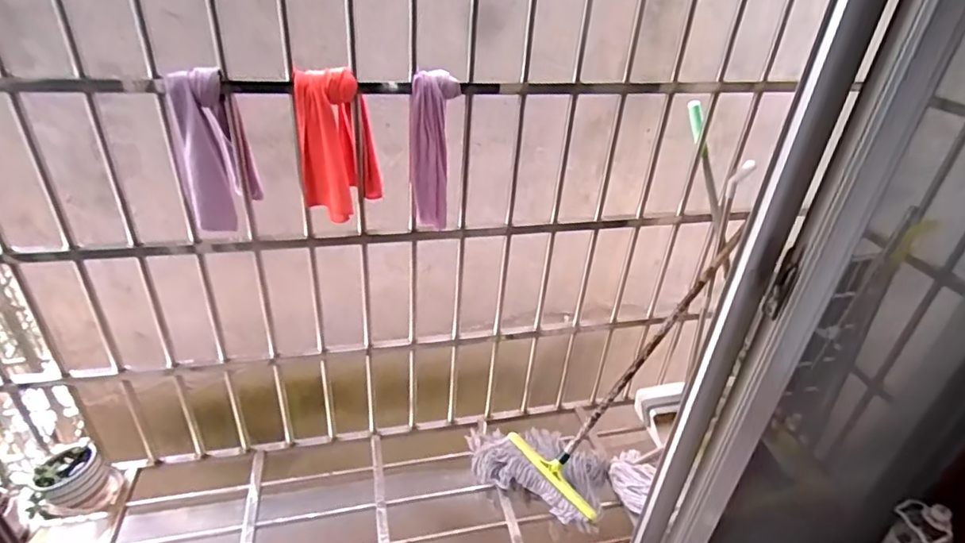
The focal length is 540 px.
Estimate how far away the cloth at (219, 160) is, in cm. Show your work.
Opposite edges: (187, 69), (236, 231)
Actual size ≈ 33.2 cm
Apparent size = √((236 − 187)² + (231 − 69)²) = 169 px
Distance = focal length × actual size / apparent size = 540 × 33.2 / 169 = 106.1 cm
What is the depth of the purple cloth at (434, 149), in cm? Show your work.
Opposite edges: (438, 69), (421, 226)
Actual size ≈ 33.7 cm
Apparent size = √((438 − 421)² + (226 − 69)²) = 158 px
Distance = focal length × actual size / apparent size = 540 × 33.7 / 158 = 115.2 cm
